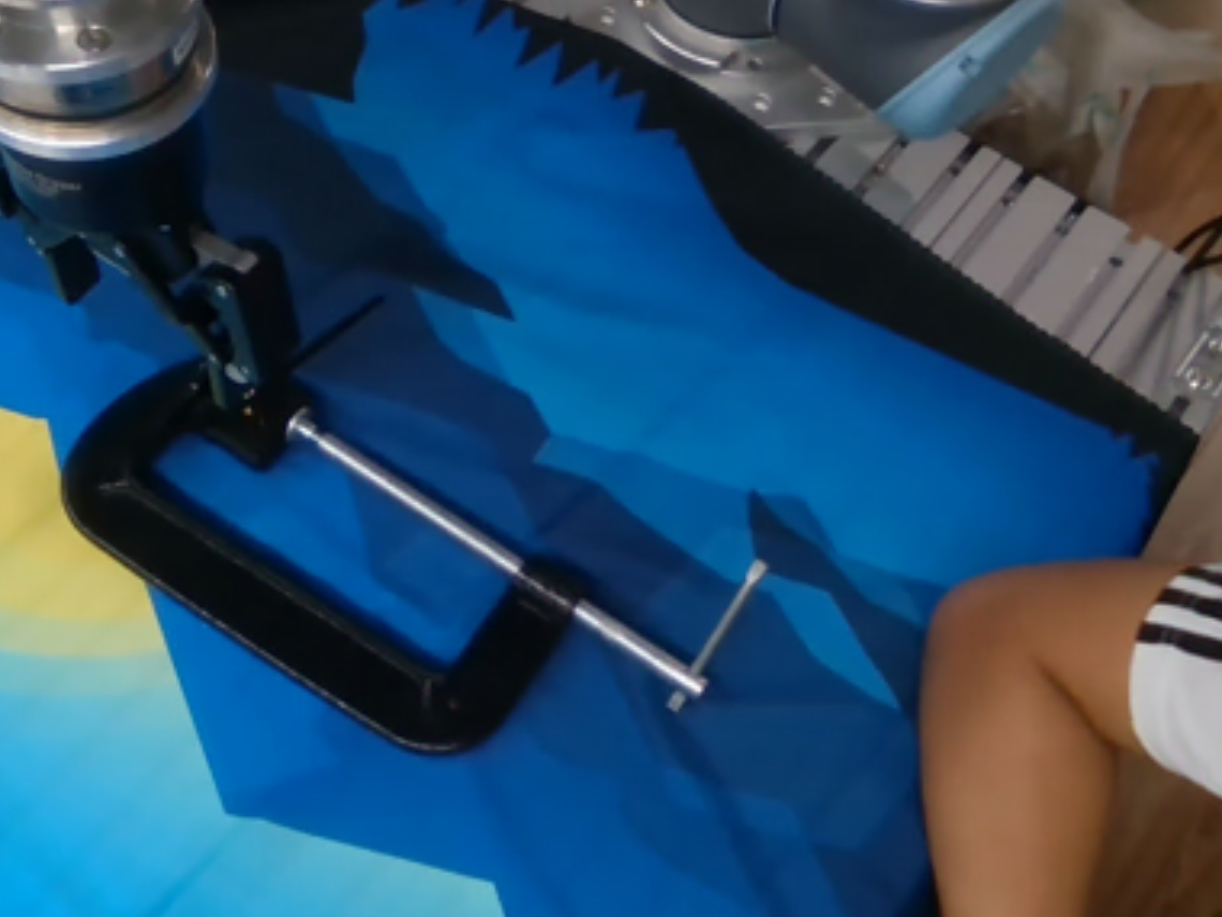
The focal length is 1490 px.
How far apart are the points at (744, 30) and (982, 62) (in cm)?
18.3
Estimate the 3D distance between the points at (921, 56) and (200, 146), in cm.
50.7
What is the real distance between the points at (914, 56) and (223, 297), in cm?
51.0
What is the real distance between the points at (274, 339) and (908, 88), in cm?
48.3
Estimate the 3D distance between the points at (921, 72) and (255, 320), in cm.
49.9
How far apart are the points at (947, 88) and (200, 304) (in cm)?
50.2
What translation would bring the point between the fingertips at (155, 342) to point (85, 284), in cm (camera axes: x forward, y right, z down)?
1.0, -3.3, -2.6
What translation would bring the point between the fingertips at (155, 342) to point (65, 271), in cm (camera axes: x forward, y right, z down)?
-0.7, -3.7, -3.0
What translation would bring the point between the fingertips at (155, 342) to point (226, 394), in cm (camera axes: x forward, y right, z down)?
-3.0, 3.5, 2.4
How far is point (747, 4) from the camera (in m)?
0.941
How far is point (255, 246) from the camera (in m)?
0.537
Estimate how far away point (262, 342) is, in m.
0.574
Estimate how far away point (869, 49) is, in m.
0.874
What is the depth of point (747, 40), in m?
0.985
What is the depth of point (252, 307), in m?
0.544
